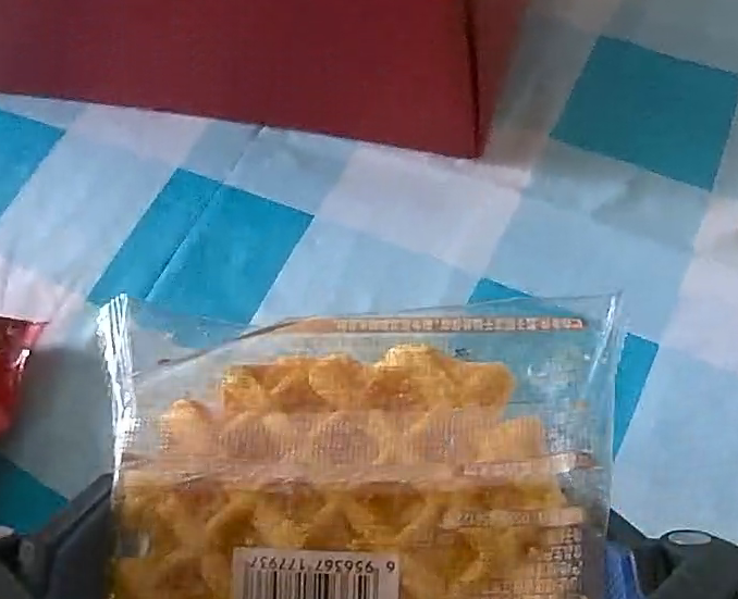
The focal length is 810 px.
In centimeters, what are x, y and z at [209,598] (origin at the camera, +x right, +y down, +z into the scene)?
(-2.3, 4.4, 11.2)

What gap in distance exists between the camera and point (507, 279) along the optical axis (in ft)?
0.763

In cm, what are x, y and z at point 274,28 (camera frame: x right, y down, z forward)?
(-2.7, -7.9, 22.7)

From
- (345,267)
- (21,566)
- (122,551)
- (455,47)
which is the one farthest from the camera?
(345,267)

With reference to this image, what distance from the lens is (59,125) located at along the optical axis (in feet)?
0.957

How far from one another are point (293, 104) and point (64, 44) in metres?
0.088

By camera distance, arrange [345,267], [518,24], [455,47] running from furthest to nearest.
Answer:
[518,24] > [345,267] > [455,47]

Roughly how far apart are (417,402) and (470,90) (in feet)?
0.417

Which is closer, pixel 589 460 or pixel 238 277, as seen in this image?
pixel 589 460

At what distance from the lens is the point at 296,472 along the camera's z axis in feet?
0.404

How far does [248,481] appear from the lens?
123 millimetres

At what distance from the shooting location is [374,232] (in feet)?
0.811

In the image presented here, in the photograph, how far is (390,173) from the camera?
10.10 inches

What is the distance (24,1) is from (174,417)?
0.622 feet

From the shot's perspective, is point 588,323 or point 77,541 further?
point 588,323

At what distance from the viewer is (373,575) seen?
0.365 ft

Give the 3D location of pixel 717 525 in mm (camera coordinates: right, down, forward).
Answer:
(90, 58, 190)

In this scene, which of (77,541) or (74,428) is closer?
(77,541)

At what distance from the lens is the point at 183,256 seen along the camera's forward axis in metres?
0.253

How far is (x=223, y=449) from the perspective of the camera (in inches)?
5.01

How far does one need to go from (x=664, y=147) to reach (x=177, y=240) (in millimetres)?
160

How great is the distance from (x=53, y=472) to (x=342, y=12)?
156 millimetres
